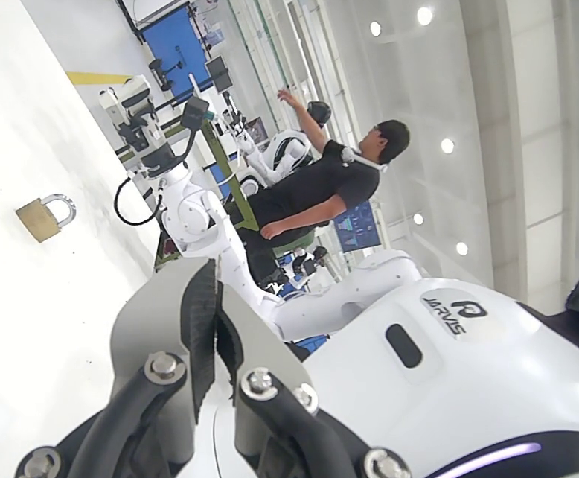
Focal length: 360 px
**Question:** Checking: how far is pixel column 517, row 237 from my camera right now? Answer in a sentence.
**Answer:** Seen from the camera, pixel column 517, row 237 lies at a depth of 486.9 centimeters.

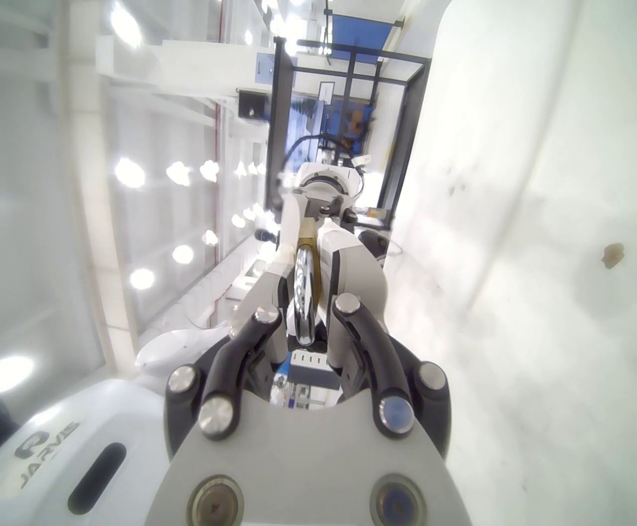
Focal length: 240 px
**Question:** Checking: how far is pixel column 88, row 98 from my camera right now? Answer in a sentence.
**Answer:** Seen from the camera, pixel column 88, row 98 lies at a depth of 286.3 centimeters.

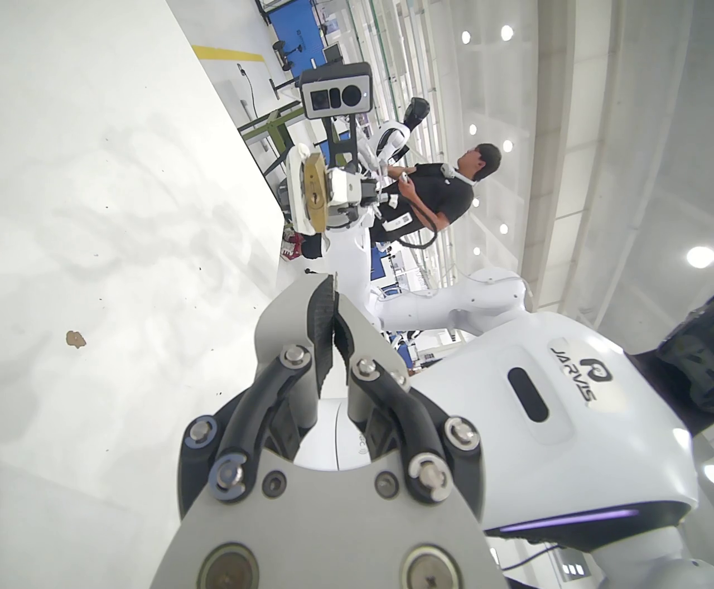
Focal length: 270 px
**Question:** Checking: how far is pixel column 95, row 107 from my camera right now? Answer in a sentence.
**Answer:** Seen from the camera, pixel column 95, row 107 lies at a depth of 24.2 centimeters.

